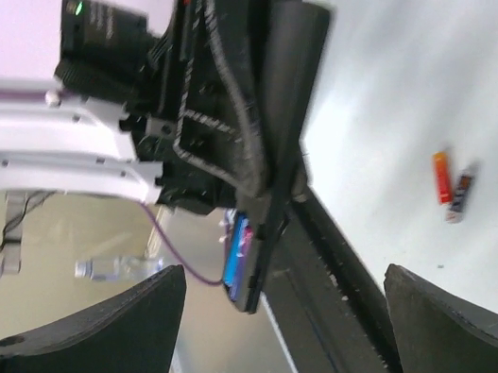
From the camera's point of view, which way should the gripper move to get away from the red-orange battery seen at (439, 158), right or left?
left
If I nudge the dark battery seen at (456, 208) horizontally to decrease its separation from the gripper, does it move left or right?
left
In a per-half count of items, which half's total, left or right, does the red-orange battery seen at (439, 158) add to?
right
